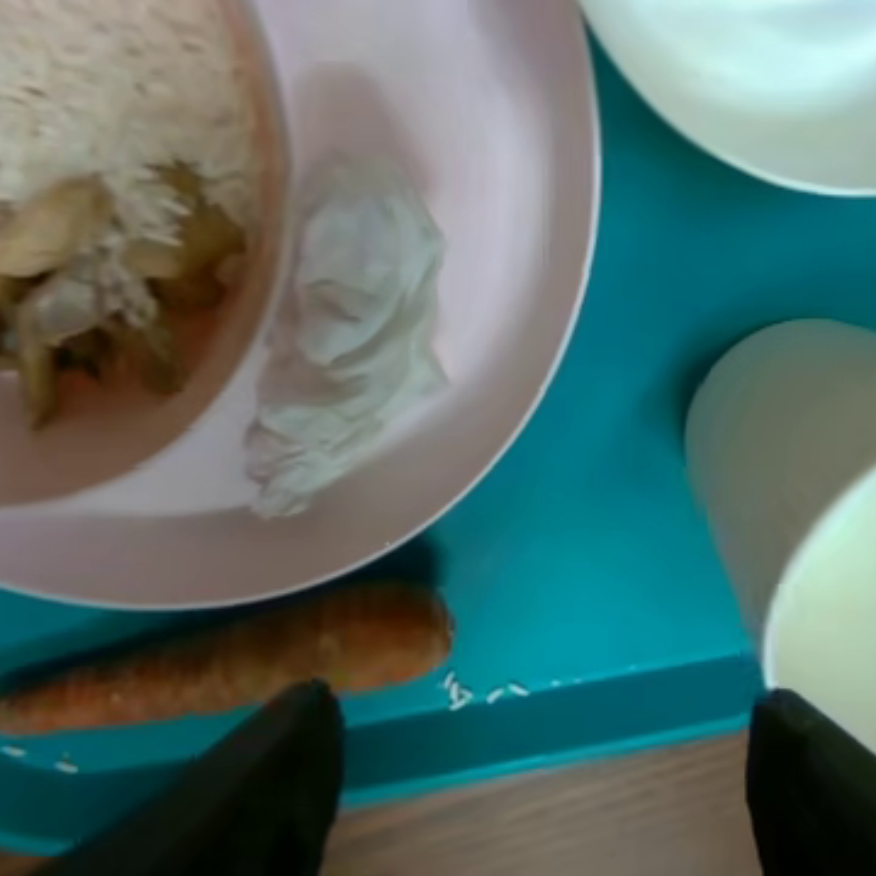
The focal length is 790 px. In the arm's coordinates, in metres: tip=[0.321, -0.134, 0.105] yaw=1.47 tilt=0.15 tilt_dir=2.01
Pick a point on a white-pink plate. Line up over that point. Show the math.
White-pink plate: at (444, 83)
Going straight down, the gripper lands at: (492, 436)
Error right in the image: about -0.009 m
Error up in the image: about 0.075 m
Image right, in the arm's axes = (cos(yaw), sin(yaw)) = (cos(1.47), sin(1.47)) = (0.101, 0.995)
Image up, in the arm's axes = (-sin(yaw), cos(yaw)) = (-0.995, 0.101)
Move = error right * image right + error up * image up = -0.009 * (0.101, 0.995) + 0.075 * (-0.995, 0.101) = (-0.076, -0.001) m
Target = tip + move = (0.321, -0.134) + (-0.076, -0.001) = (0.245, -0.135) m
Length of the move = sqrt((-0.076)^2 + (-0.001)^2) = 0.076 m
Lined up before the move (within 0.02 m)? 0.076 >= 0.02, so no
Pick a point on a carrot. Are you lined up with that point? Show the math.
Carrot: at (358, 636)
Going straight down, the gripper lands at: (492, 436)
Error right in the image: about -0.032 m
Error up in the image: about -0.047 m
Image right, in the arm's axes = (cos(yaw), sin(yaw)) = (cos(1.47), sin(1.47)) = (0.101, 0.995)
Image up, in the arm's axes = (-sin(yaw), cos(yaw)) = (-0.995, 0.101)
Move = error right * image right + error up * image up = -0.032 * (0.101, 0.995) + (-0.047) * (-0.995, 0.101) = (0.044, -0.037) m
Target = tip + move = (0.321, -0.134) + (0.044, -0.037) = (0.365, -0.171) m
Length of the move = sqrt(0.044^2 + (-0.037)^2) = 0.057 m
Lined up (within 0.02 m)? 0.057 >= 0.02, so no
